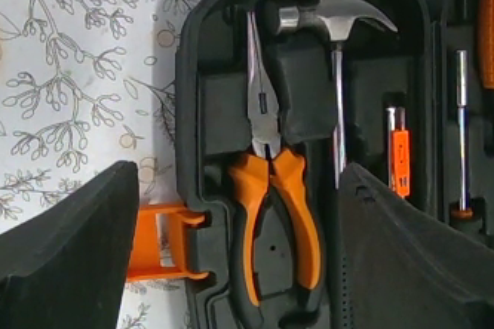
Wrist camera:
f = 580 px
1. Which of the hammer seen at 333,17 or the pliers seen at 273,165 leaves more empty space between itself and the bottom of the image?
the hammer
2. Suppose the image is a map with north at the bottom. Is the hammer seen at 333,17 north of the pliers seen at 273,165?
no
